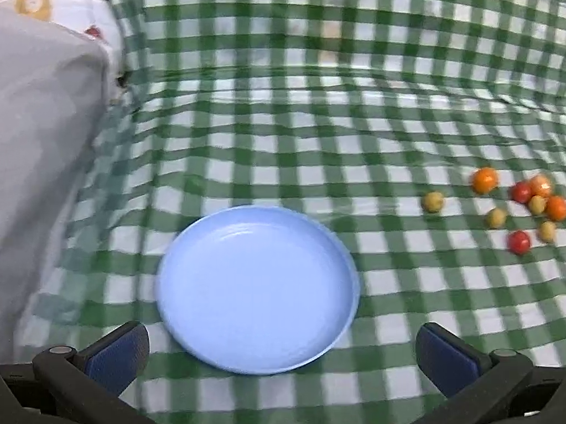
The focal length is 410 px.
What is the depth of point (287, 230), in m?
0.459
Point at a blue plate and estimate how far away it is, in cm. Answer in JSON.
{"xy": [258, 290], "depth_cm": 41.7}
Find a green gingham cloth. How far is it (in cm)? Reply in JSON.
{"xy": [344, 35], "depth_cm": 65.8}
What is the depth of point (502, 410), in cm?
7.2
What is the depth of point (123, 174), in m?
0.497
